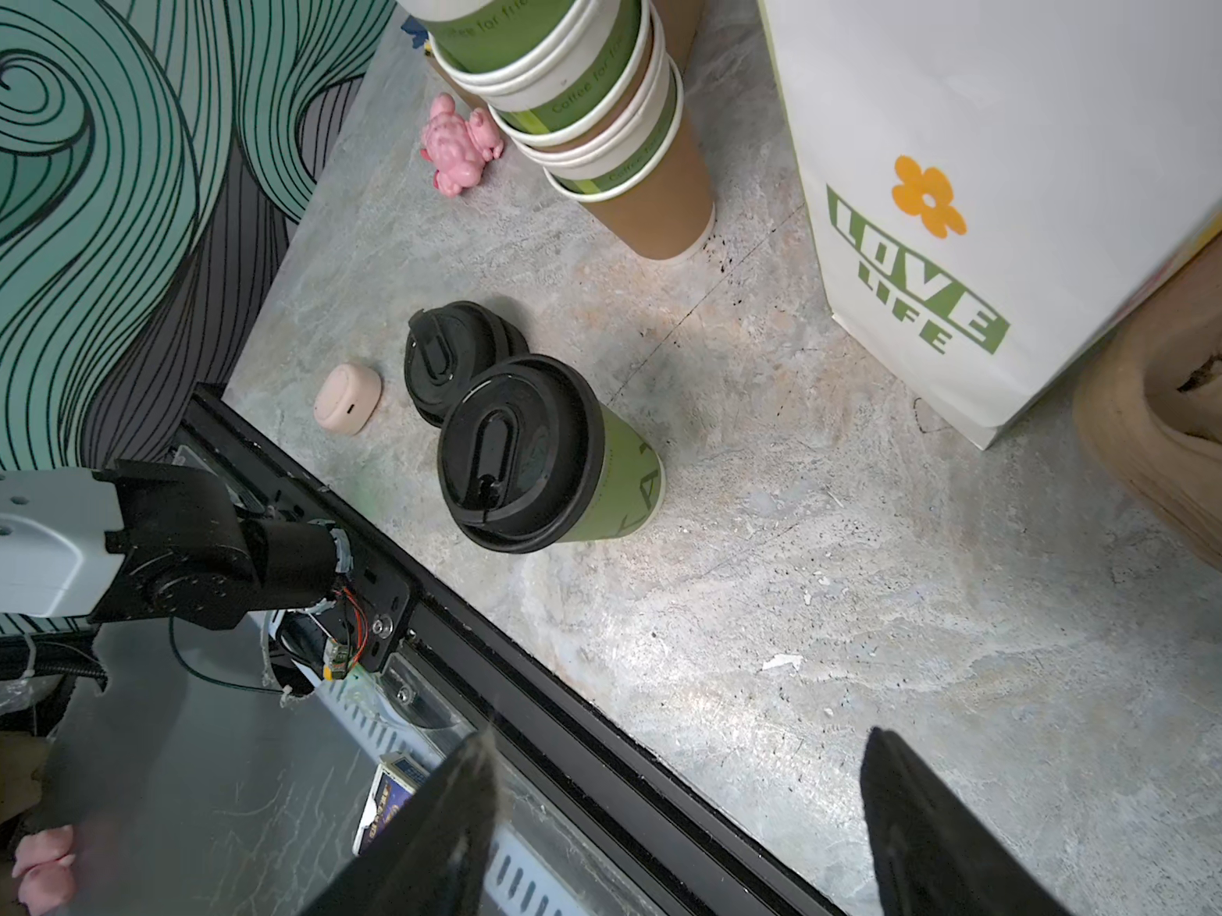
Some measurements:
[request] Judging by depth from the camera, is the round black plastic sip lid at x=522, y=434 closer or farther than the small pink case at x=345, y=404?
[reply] closer
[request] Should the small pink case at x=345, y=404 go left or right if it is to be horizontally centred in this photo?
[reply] right
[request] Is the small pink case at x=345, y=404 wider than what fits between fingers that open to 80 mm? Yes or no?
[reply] no
